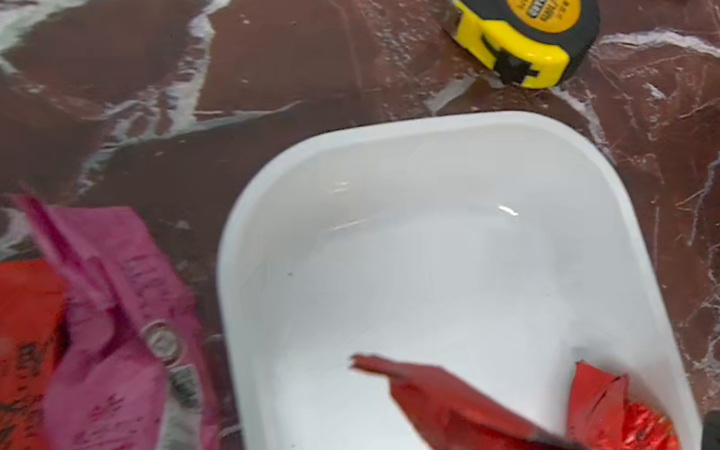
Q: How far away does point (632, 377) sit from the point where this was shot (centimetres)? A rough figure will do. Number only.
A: 26
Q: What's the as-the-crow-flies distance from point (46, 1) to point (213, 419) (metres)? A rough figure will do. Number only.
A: 0.18
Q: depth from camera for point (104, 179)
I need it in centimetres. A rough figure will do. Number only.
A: 29
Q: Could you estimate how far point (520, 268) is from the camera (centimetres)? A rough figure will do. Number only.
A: 30
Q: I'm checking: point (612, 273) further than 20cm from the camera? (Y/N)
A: Y.
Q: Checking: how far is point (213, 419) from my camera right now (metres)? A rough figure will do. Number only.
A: 0.23
